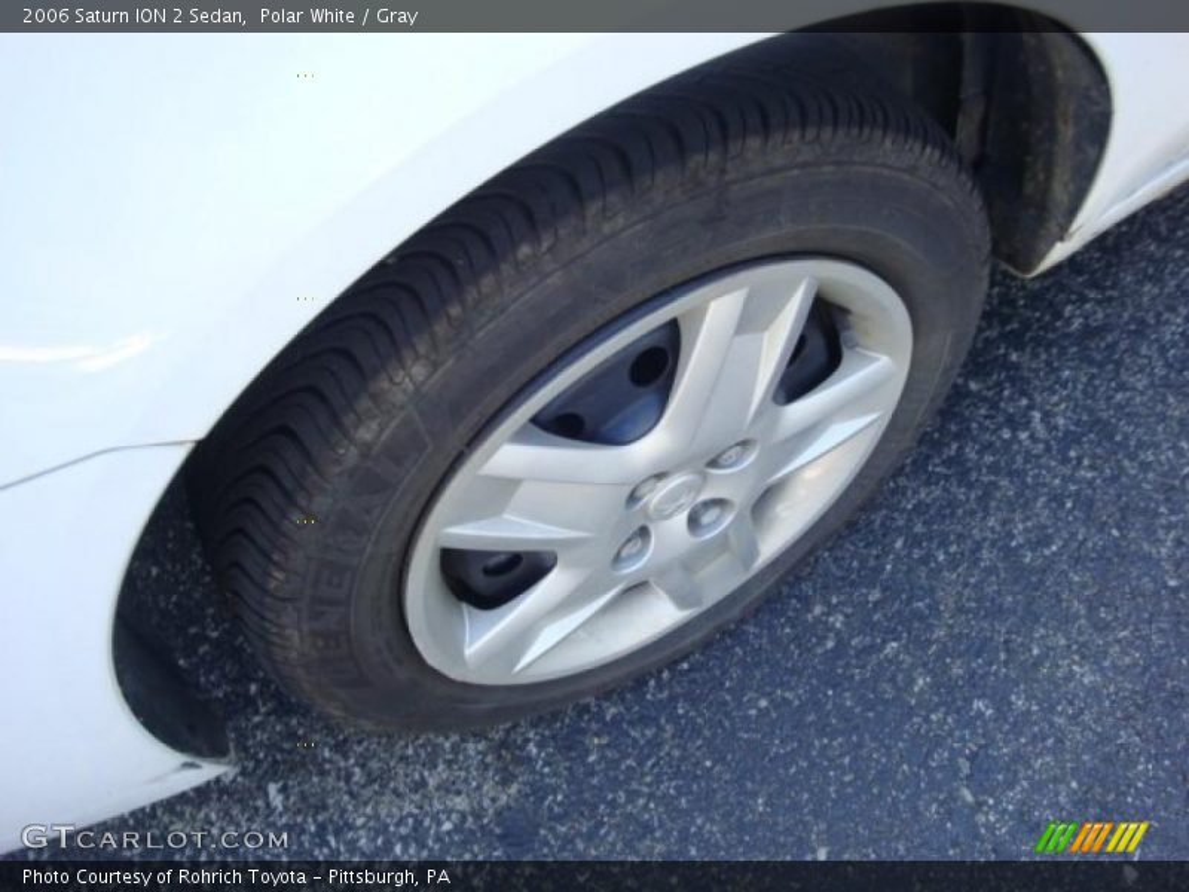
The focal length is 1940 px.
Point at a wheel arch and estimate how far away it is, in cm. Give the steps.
Location: (969, 100)
Edges: (122, 598), (1088, 55)
Apparent size = sqrt((1088 - 122)^2 + (598 - 55)^2) = 1108 px
Actual size: about 79.4 cm
Distance = focal length * actual size / apparent size = 1940 * 79.4 / 1108 = 139.0 cm
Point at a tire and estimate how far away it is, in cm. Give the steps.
Location: (535, 312)
Edges: (226, 586), (916, 110)
Apparent size = sqrt((916 - 226)^2 + (586 - 110)^2) = 838 px
Actual size: about 51.5 cm
Distance = focal length * actual size / apparent size = 1940 * 51.5 / 838 = 119.2 cm
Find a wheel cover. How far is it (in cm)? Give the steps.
Location: (662, 477)
Edges: (425, 656), (898, 299)
Apparent size = sqrt((898 - 425)^2 + (656 - 299)^2) = 593 px
Actual size: about 40.9 cm
Distance = focal length * actual size / apparent size = 1940 * 40.9 / 593 = 133.8 cm
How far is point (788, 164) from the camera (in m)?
1.194
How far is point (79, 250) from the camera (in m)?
1.047
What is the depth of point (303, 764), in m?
1.530
